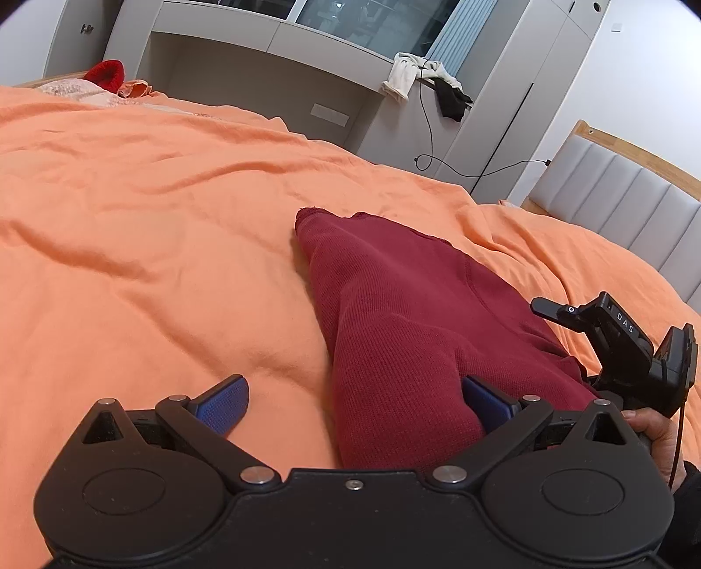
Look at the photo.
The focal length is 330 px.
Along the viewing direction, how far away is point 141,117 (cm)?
Looks like 33.6 cm.
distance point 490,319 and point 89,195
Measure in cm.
Just about 34.7 cm.
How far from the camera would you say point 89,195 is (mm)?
Close to 201 mm.
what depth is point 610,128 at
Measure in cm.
Somewhere near 117.8 cm.
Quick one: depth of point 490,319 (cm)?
Around 23.0 cm.
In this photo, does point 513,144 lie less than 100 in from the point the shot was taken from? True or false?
true
